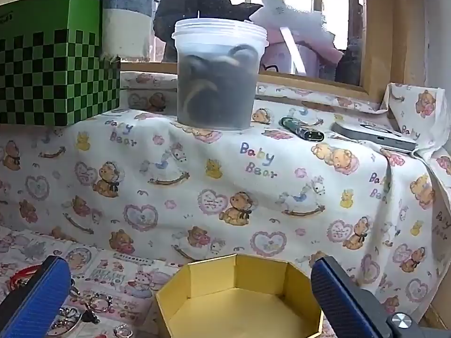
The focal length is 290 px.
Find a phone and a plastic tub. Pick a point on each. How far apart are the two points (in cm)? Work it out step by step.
Phone: at (357, 130), depth ≈ 26.7 cm
Plastic tub: at (219, 52), depth ≈ 24.3 cm
Offset across the image ≈ 16.3 cm
Depth offset = 26.7 - 24.3 = 2.4 cm
Distance = √(offset across the image² + depth offset²) = √(16.3² + 2.4²) = 16.5 cm
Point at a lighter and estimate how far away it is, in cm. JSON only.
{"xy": [294, 126], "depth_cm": 28.6}
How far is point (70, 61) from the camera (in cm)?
23.3
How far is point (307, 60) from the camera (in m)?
0.410
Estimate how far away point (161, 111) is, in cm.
35.9
